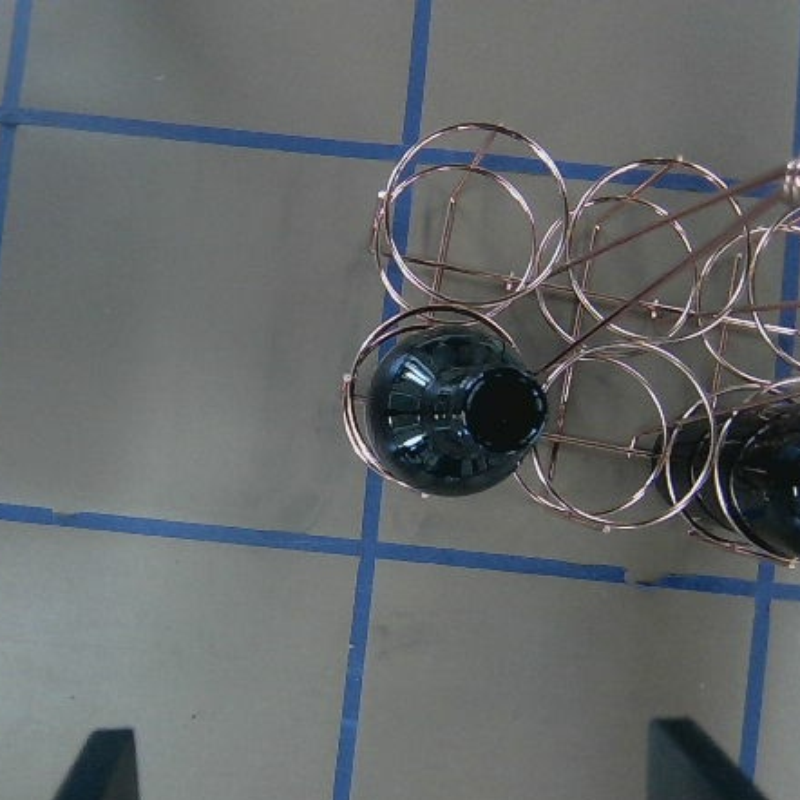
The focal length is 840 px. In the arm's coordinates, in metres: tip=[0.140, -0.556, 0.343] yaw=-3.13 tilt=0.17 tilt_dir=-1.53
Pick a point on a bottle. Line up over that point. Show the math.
Bottle: at (455, 402)
Where the gripper would land: (351, 577)
Gap right in the image ≈ 0.029 m
Gap up in the image ≈ 0.076 m
Image right, in the arm's axes = (cos(yaw), sin(yaw)) = (cos(-3.13), sin(-3.13)) = (-1.000, -0.012)
Image up, in the arm's axes = (-sin(yaw), cos(yaw)) = (0.012, -1.000)
Move = gap right × image right + gap up × image up = 0.029 × (-1.000, -0.012) + 0.076 × (0.012, -1.000) = (-0.028, -0.076) m
New position = tip + move = (0.140, -0.556) + (-0.028, -0.076) = (0.112, -0.632) m
Distance to move = √((-0.028)² + (-0.076)²) = 0.081 m
Lined up to begin with (within 0.02 m)? 0.081 ≥ 0.02, so no
